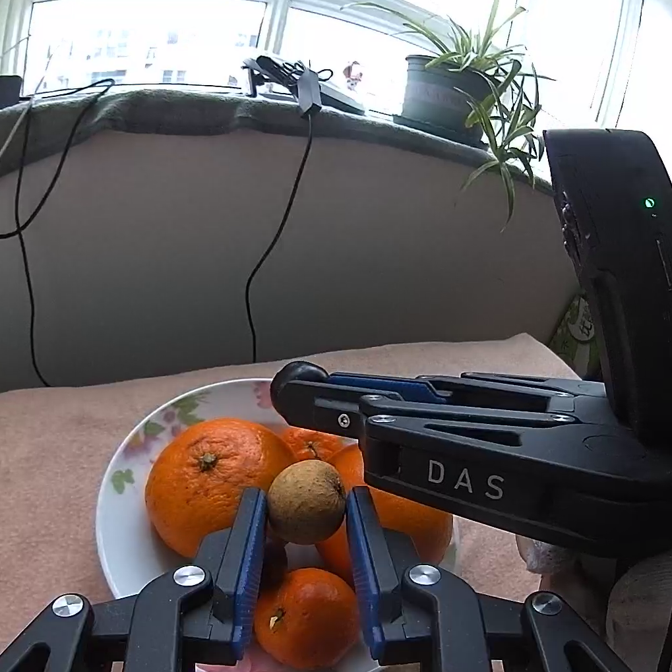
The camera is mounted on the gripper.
Operator: If a cloth is pulled across the picture starting from the left edge, which gets covered first: the big orange at pixel x=199, y=478 or the brown fruit at pixel x=305, y=498?
(A) the big orange
(B) the brown fruit
Robot: (A) the big orange
Operator: From the camera's view, which of left or right makes the statement 'the big orange at pixel x=199, y=478 lies to the ___ of the brown fruit at pixel x=305, y=498' true?
(A) left
(B) right
Robot: (A) left
Operator: Would the plate at pixel x=133, y=555 be on the right or left hand side of a person facing the camera head-on?
(A) left
(B) right
Robot: (B) right
